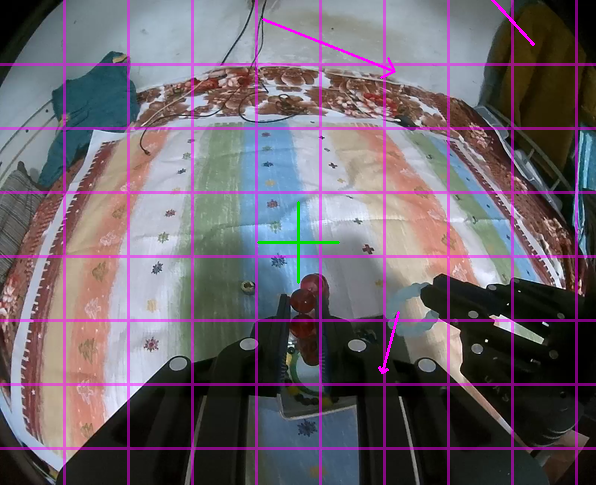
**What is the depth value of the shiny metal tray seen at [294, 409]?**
I'd say 218 mm.

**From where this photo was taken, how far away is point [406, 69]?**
Roughly 736 mm.

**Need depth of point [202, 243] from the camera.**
Looks like 333 mm.

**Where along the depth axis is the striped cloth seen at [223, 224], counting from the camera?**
About 360 mm.

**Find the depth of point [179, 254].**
It's 315 mm away.

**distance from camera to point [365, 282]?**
The camera is 327 mm from point [365, 282].

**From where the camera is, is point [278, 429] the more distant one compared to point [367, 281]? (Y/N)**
N

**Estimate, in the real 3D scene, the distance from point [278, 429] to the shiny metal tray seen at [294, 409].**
About 33 mm, straight-line.

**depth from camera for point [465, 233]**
Point [465, 233] sits about 414 mm away.

